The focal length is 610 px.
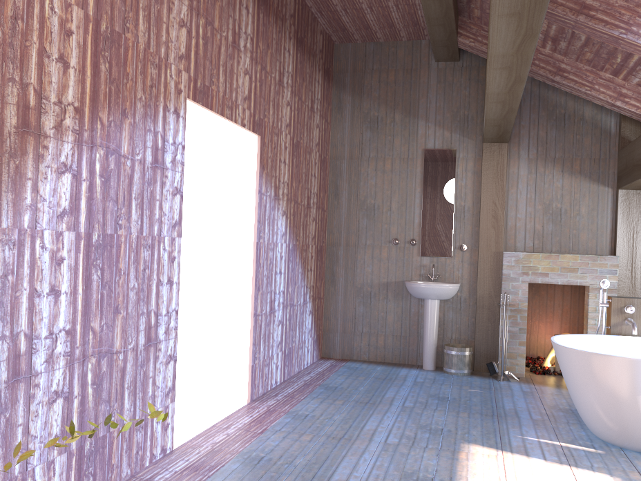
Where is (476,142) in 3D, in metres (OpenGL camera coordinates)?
(1.71, 1.07, -6.71)

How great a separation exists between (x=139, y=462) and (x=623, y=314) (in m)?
3.85

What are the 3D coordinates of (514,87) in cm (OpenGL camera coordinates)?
(138, 109, -437)

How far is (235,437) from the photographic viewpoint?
4.00 metres

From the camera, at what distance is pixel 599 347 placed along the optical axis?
15.9ft

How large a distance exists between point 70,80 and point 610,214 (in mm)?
5507

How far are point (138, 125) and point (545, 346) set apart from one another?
605cm

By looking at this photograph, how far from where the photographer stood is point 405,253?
22.6 ft

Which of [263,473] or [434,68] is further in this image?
[434,68]

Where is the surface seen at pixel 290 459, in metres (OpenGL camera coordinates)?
(-0.18, -1.30, -3.61)

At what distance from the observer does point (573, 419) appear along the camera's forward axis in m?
4.74

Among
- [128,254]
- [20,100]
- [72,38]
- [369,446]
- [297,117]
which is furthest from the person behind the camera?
[297,117]

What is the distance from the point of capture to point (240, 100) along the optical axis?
14.9 feet

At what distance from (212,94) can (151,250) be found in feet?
4.09

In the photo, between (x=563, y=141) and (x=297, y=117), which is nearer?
(x=297, y=117)

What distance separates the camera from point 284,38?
17.8 feet

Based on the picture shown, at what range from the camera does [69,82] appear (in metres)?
2.72

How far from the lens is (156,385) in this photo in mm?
3511

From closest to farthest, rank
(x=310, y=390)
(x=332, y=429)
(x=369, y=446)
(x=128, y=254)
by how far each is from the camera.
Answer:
(x=128, y=254) → (x=369, y=446) → (x=332, y=429) → (x=310, y=390)

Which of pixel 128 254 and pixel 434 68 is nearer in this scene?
pixel 128 254

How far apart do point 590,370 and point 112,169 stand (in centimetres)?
319

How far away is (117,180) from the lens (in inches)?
122

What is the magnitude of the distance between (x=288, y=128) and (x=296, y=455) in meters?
3.04
